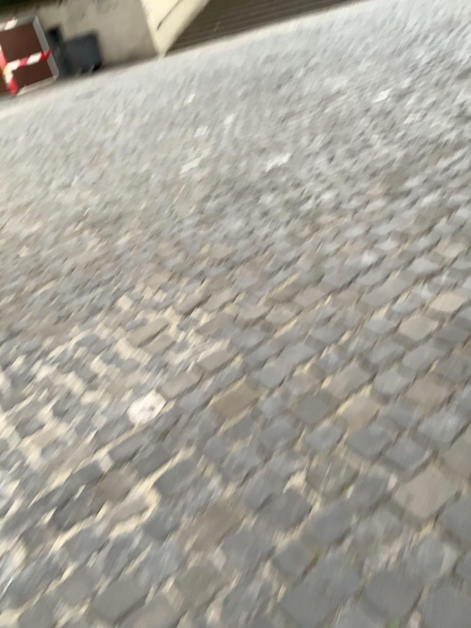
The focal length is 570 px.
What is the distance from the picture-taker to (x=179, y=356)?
2.48 metres

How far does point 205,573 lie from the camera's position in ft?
5.11

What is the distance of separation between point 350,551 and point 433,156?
2.80 metres

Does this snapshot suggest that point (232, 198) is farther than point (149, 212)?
No

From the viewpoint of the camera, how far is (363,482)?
1.67m

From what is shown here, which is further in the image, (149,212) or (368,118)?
(368,118)

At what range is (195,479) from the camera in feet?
6.09

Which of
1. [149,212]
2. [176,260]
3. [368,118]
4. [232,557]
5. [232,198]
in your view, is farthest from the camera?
[368,118]

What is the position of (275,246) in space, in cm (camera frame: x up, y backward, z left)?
(36, -310, -22)

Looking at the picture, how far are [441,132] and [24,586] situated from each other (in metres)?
3.67

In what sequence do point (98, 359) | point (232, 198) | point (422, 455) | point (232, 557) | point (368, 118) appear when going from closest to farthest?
1. point (232, 557)
2. point (422, 455)
3. point (98, 359)
4. point (232, 198)
5. point (368, 118)

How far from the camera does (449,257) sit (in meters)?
2.53

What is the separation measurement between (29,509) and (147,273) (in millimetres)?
1618

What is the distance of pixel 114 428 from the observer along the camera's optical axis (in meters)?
2.20

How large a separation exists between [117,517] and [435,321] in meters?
1.35

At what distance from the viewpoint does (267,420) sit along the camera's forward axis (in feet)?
6.55

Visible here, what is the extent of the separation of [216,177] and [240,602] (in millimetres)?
3503

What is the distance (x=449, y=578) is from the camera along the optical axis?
53.9 inches

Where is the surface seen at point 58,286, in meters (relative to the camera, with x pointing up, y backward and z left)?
(0.16, -3.50, 1.08)

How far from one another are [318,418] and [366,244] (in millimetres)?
1193

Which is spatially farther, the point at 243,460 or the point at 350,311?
the point at 350,311

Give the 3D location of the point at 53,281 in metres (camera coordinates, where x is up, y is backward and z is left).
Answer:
(0.20, -3.60, 1.14)

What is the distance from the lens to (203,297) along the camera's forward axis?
9.36ft
